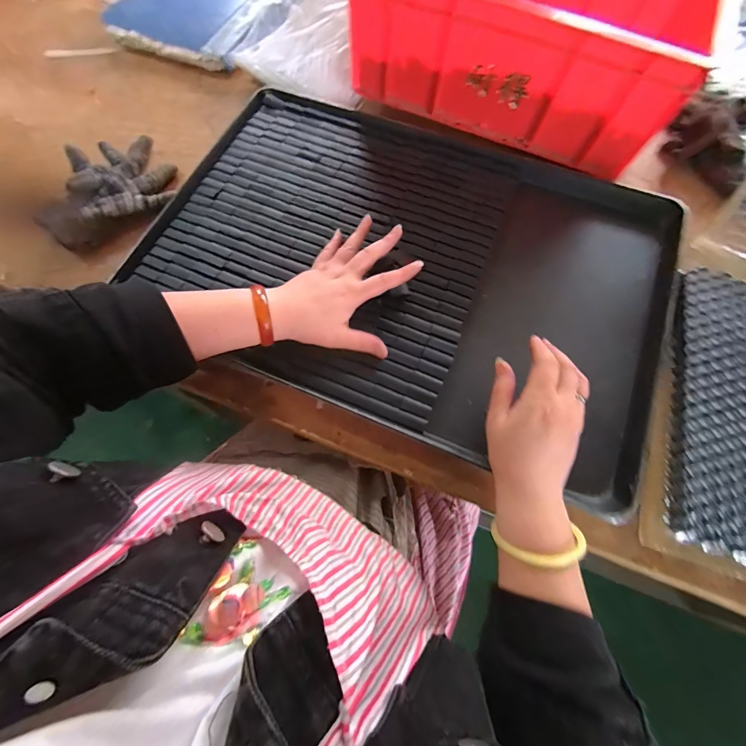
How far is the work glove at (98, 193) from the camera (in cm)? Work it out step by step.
Endpoints: (36, 219), (177, 169)
True span ≈ 19.2 cm
Span in pixels = √((177 - 36)² + (219 - 169)²) = 150 px
Focal length ≈ 360 px
Depth = focal length × true span / span in pixels = 360 × 19.2 / 150 = 46.1 cm
